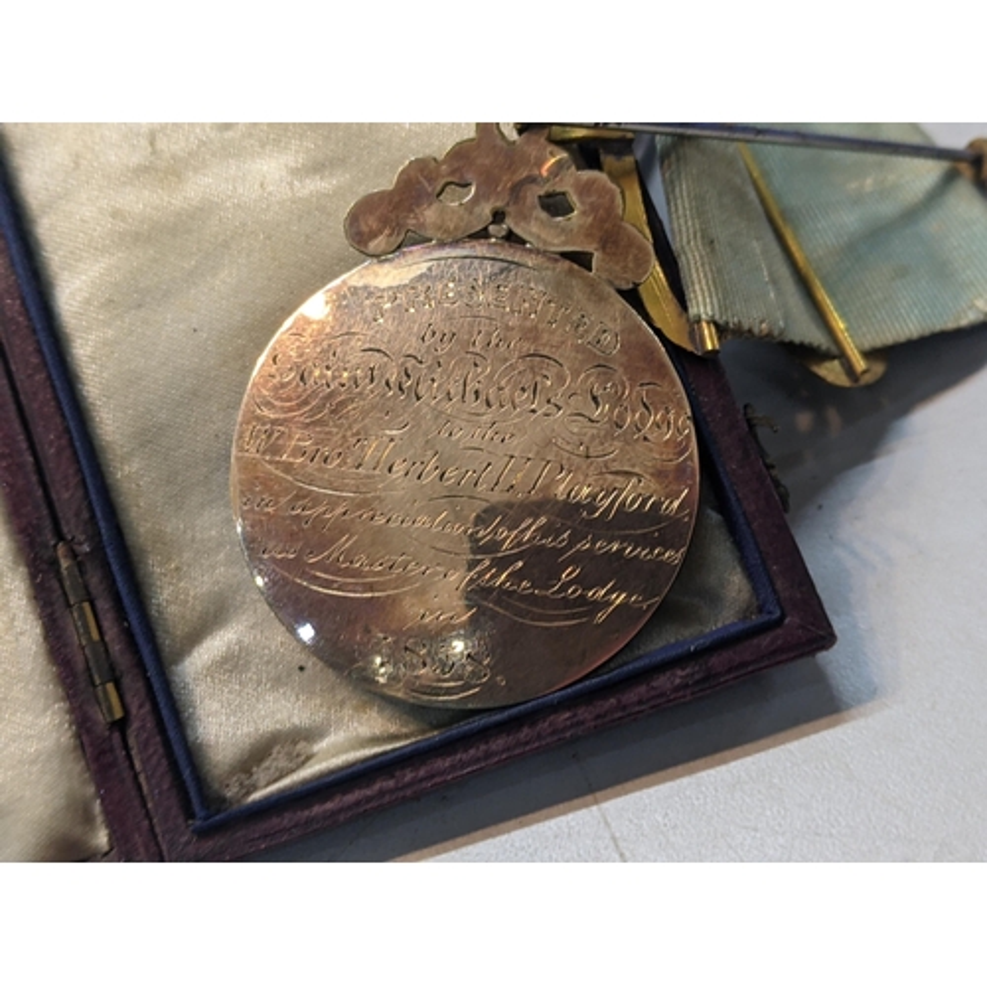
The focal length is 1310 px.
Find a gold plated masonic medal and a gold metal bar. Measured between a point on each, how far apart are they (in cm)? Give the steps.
Gold plated masonic medal: pixel (472, 439), depth ~ 12.3 cm
Gold metal bar: pixel (806, 271), depth ~ 13.8 cm
Gap across the image ~ 3.9 cm
Depth gap = 13.8 - 12.3 = 1.5 cm
Straight-line distance = sqrt(gap across the image**2 + depth gap**2) = sqrt(3.9**2 + 1.5**2) = 4.2 cm
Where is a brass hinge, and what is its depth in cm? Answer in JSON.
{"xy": [89, 634], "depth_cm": 12.4}
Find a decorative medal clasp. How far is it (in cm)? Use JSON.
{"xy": [504, 204], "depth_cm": 12.4}
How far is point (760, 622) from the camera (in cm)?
12.2
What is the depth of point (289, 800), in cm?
12.3
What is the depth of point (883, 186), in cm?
14.5
